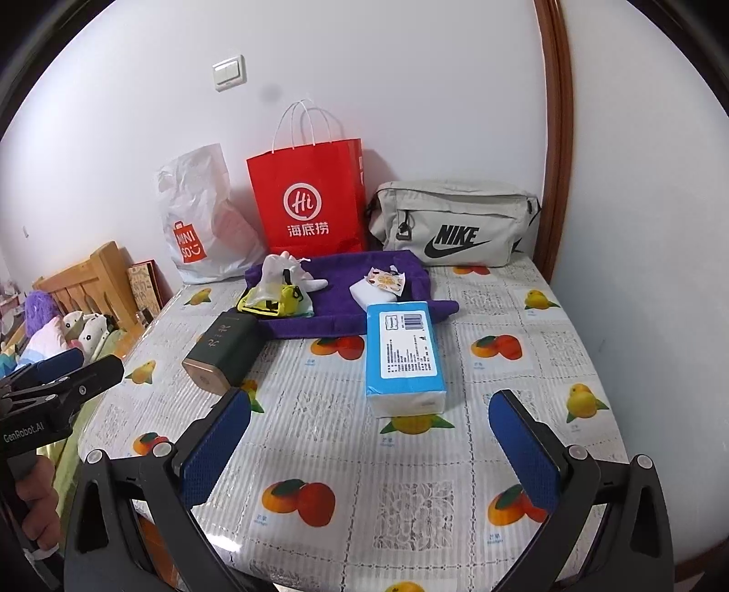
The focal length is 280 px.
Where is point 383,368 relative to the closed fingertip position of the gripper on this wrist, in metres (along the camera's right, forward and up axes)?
(0.014, 0.189, -0.031)

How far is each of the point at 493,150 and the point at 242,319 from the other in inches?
26.02

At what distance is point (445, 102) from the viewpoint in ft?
1.643

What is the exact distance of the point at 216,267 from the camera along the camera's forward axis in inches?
22.95

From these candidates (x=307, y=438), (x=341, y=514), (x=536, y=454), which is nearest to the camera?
(x=536, y=454)

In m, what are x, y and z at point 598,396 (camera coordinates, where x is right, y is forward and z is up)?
(0.333, 0.294, -0.126)

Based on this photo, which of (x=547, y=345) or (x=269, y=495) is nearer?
(x=269, y=495)

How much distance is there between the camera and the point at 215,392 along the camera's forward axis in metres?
0.361

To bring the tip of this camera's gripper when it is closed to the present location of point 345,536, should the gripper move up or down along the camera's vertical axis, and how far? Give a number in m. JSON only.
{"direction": "down", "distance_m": 0.190}

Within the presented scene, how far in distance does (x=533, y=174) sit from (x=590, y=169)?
17.5 cm

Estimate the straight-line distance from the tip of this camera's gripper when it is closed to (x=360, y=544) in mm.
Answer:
209

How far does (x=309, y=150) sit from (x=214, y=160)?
0.682ft

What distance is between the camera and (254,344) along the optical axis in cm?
40.7

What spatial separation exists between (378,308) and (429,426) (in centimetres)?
18.0

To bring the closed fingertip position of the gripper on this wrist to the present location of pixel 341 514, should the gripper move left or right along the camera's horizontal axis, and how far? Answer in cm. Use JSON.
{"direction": "left", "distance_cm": 3.2}

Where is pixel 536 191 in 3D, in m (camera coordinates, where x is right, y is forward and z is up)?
(0.440, 0.605, 0.316)

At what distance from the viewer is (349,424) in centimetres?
32.3

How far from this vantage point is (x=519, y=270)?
57.2 cm

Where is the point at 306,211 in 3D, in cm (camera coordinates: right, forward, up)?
(-13.7, 56.3, 20.9)

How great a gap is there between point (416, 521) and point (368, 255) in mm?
492

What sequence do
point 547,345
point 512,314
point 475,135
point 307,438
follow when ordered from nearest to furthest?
point 307,438, point 547,345, point 512,314, point 475,135

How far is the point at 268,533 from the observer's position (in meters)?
0.211

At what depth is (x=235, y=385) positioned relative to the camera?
14.26 inches

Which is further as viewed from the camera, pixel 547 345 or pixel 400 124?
pixel 400 124

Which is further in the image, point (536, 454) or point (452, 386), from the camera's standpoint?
point (452, 386)

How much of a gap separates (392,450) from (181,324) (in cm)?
50.1

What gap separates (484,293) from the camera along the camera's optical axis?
511mm
